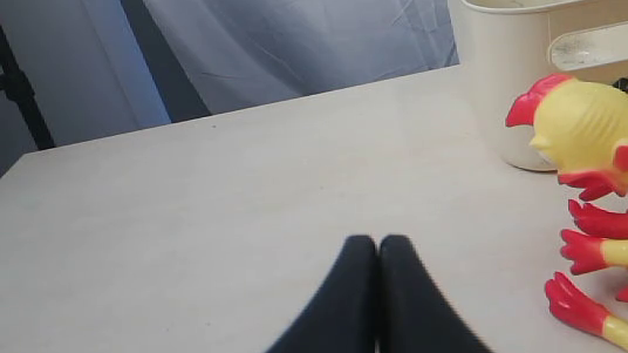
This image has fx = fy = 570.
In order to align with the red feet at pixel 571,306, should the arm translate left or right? That's right.
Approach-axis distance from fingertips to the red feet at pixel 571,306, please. Around 6.5 in forward.
